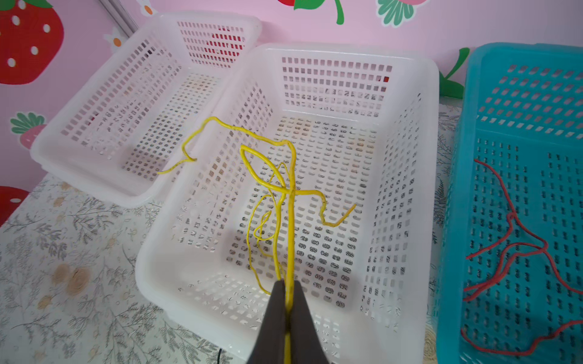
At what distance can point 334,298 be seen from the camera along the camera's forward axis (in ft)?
0.821

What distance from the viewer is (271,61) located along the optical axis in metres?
0.327

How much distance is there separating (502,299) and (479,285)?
0.024m

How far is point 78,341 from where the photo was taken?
0.286 meters

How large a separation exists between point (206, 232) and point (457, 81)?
0.456m

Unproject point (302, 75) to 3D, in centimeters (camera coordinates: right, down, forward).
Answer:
(2.4, -15.3, 32.9)

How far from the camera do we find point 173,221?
0.230 meters

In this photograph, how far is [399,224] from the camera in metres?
0.208

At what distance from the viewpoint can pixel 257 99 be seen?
1.099 feet

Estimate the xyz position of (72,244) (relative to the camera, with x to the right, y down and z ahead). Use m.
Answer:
(-0.372, 0.110, 0.352)

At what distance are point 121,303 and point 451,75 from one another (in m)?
0.613

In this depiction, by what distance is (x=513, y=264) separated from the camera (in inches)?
9.36

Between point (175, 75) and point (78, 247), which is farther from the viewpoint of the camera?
point (175, 75)

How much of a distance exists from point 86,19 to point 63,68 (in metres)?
0.122

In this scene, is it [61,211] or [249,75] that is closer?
[249,75]

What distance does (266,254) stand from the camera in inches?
11.02

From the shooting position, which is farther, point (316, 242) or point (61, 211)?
point (61, 211)

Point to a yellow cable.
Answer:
(291,176)
